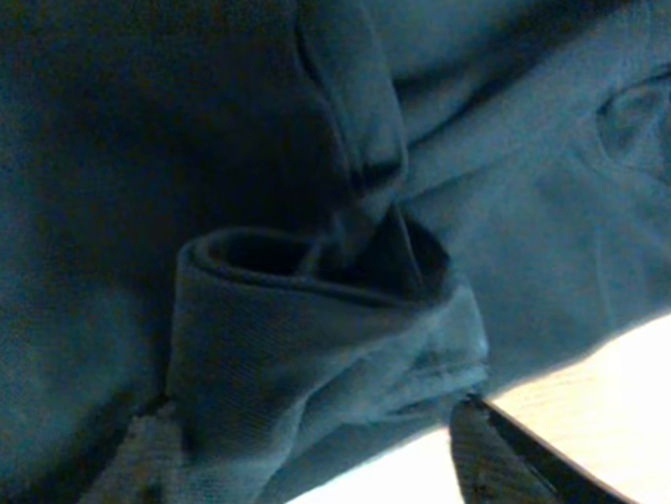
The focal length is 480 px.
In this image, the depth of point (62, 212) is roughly 126 millimeters.
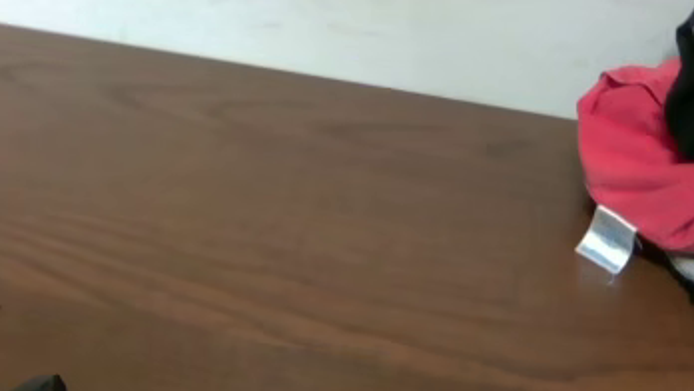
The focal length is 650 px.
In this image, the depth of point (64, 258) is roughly 387 millimeters.
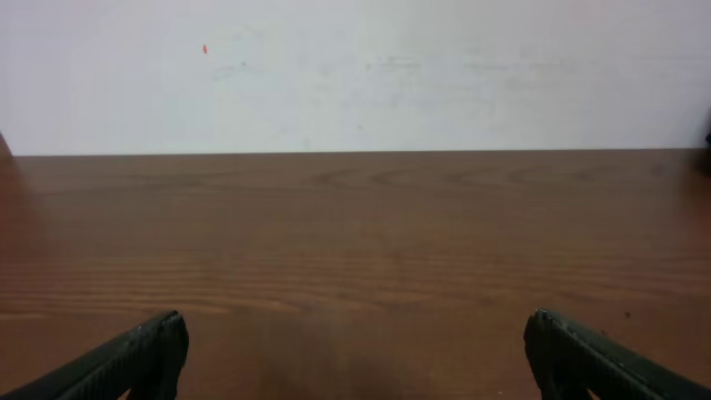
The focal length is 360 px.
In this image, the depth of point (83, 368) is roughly 63 millimeters.
